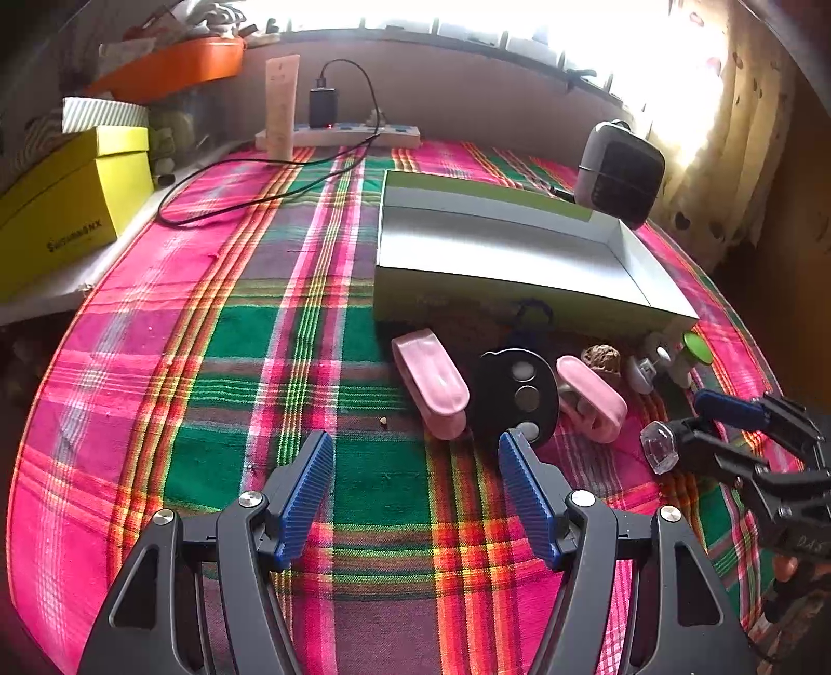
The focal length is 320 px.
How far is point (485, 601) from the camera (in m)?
0.090
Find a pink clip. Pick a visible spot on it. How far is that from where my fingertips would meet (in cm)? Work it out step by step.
Where the fingertips would meet: at (414, 436), depth ≈ 13.1 cm
Pink clip: at (431, 385), depth ≈ 12.4 cm
Forward = object depth - fingertip depth = 12.4 - 13.1 = -0.7 cm
Right of the fingertips ≈ 0.7 cm
Down from the fingertips ≈ -2.2 cm
Distance = sqrt(forward^2 + right^2 + down^2) = sqrt((-0.7)^2 + 0.7^2 + (-2.2)^2) = 2.4 cm
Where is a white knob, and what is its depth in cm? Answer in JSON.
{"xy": [644, 366], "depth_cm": 15.5}
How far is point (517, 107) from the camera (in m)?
0.489
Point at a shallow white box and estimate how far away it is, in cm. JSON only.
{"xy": [499, 250], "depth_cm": 23.5}
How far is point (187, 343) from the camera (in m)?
0.144
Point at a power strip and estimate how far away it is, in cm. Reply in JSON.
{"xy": [338, 135], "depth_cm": 38.2}
